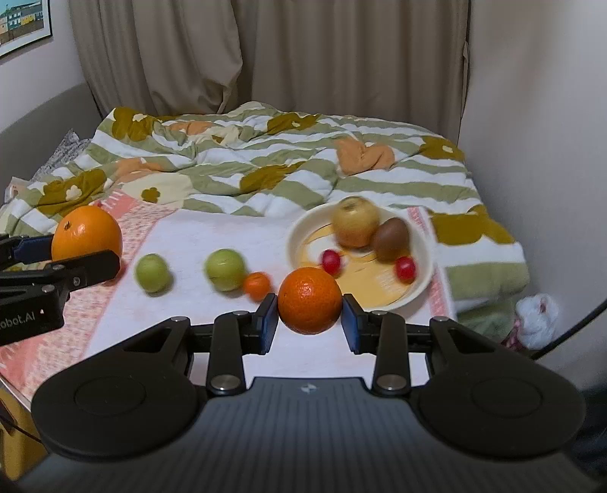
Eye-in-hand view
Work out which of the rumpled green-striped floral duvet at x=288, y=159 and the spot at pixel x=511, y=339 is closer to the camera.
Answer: The spot at pixel x=511, y=339.
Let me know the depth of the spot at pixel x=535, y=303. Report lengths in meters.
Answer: Around 0.587 meters.
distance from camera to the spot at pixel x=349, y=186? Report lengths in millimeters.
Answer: Around 871 millimeters.
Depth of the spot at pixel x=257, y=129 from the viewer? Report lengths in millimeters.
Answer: Around 1145 millimeters.
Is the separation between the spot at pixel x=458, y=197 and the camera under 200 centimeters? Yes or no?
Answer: Yes.
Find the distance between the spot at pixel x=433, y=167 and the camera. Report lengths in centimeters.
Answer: Around 91.5 centimeters.
